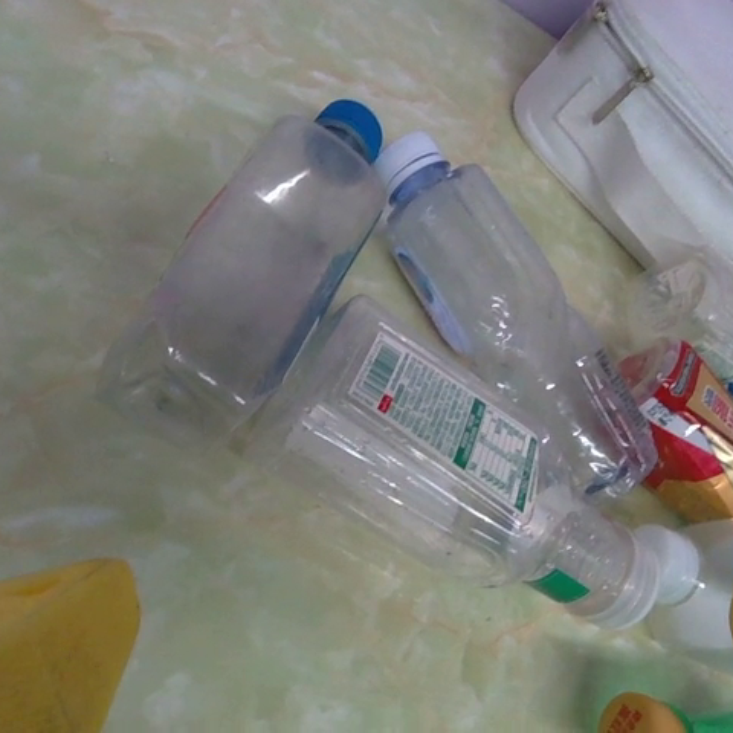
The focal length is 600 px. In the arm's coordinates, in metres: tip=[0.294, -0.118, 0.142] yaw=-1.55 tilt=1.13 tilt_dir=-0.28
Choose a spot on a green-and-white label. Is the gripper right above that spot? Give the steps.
Green-and-white label: pixel (414, 396)
Where the gripper would land: (221, 629)
Gap right in the image ≈ 0.031 m
Gap up in the image ≈ 0.063 m
Image right, in the arm's axes = (cos(yaw), sin(yaw)) = (cos(-1.55), sin(-1.55)) = (0.021, -1.000)
Image up, in the arm's axes = (-sin(yaw), cos(yaw)) = (1.000, 0.021)
Move = gap right * image right + gap up * image up = 0.031 * (0.021, -1.000) + 0.063 * (1.000, 0.021) = (0.064, -0.030) m
Goal = tip + move = (0.294, -0.118) + (0.064, -0.030) = (0.358, -0.148) m
Distance to move = sqrt(0.064^2 + (-0.030)^2) = 0.071 m
Lined up (within 0.02 m)? 0.071 >= 0.02, so no
